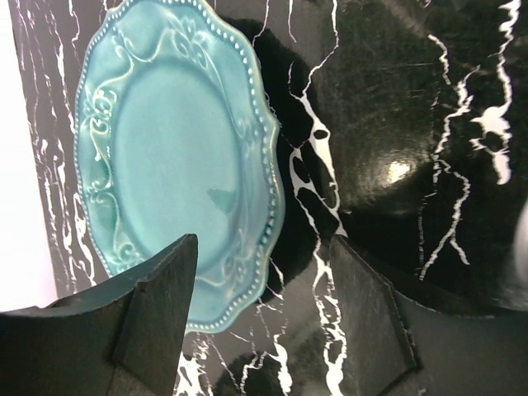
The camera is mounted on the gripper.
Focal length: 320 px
- the teal plate at <176, 127> distance along gripper axis (cm): 8
- the teal plate at <176, 127> lateral displacement (cm; count right as positive): -5
